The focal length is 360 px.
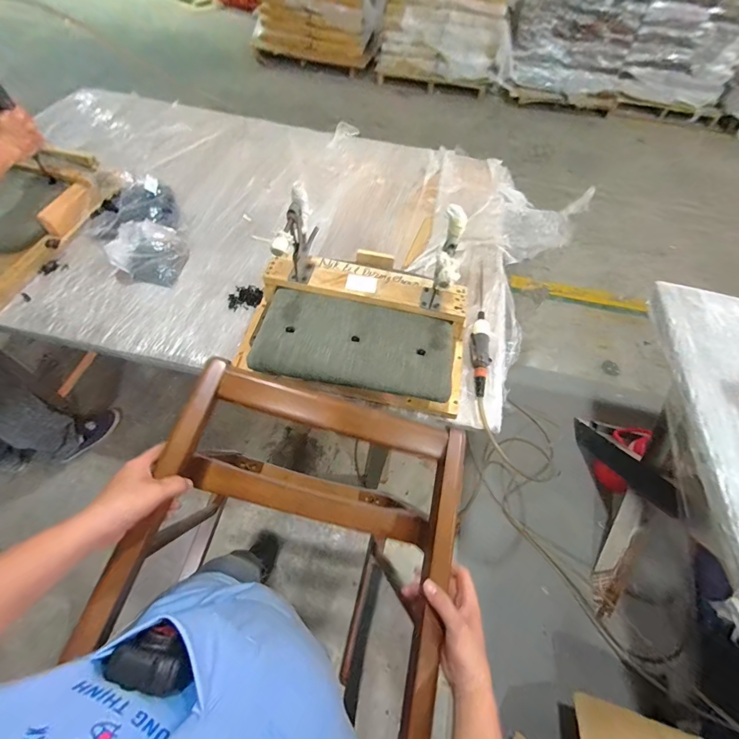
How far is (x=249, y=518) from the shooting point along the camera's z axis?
1320 mm

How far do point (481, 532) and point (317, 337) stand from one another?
112.6 centimetres

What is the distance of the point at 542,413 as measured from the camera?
1.716 metres

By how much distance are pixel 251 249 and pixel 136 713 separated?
1033 mm

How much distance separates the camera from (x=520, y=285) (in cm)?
209.4

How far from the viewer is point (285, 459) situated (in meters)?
1.556

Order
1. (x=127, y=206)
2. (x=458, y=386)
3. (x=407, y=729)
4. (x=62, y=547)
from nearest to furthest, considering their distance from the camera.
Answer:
(x=62, y=547) < (x=407, y=729) < (x=458, y=386) < (x=127, y=206)

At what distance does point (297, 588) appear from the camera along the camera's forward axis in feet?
4.285

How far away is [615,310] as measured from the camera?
202.1 centimetres

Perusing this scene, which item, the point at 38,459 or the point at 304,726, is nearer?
the point at 304,726

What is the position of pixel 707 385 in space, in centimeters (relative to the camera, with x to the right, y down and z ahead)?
(86.0, 4.1, 92.4)

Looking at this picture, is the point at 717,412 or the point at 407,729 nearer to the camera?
the point at 407,729

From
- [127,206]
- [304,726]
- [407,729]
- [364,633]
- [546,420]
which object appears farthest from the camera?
[546,420]

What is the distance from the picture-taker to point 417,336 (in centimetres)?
82.8

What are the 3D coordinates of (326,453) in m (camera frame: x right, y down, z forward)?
(-0.185, 0.360, 1.559)

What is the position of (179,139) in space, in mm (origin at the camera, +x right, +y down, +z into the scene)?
(-722, -872, 1378)

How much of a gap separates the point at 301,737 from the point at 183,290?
3.120 ft

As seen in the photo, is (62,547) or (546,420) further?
(546,420)

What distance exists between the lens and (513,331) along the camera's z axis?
1.051 metres

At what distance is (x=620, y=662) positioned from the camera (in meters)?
1.184

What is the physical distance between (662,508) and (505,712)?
0.852m

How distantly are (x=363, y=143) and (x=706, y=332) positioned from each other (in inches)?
53.59

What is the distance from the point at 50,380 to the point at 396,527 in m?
1.638
